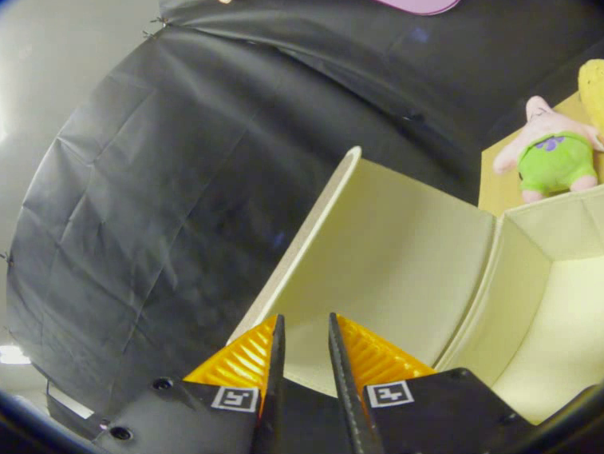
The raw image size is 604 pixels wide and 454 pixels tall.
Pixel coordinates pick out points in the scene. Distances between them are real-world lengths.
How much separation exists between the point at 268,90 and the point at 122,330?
0.939 meters

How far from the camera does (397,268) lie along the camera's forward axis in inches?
7.24

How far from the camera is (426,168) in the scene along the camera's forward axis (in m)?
0.668

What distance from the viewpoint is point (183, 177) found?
648mm

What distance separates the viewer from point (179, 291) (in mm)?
621

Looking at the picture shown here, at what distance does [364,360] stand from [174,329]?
68.8 cm

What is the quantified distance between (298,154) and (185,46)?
0.702 meters

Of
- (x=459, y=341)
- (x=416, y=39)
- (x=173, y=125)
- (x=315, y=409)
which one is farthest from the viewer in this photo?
(x=173, y=125)

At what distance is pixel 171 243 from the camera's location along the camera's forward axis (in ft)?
2.074

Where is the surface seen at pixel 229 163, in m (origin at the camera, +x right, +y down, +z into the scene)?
(-0.193, -0.191, 0.657)

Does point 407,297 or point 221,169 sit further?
point 221,169

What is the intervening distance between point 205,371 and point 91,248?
80.6cm

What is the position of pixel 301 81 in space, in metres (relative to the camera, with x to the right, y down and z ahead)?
(-0.004, -0.485, 0.653)

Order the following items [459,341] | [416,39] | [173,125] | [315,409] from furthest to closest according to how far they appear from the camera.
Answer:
[173,125], [315,409], [416,39], [459,341]

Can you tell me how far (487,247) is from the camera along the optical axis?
0.198m

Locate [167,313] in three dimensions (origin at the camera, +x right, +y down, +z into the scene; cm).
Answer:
(-36.7, 27.5, 61.2)

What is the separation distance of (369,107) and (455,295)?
66.9cm

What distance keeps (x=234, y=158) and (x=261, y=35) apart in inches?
19.82

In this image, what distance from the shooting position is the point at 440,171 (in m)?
0.666

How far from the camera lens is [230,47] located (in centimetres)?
65.9

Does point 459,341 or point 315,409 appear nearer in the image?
point 459,341

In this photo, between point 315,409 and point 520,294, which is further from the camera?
point 315,409

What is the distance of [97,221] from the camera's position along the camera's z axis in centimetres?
62.1
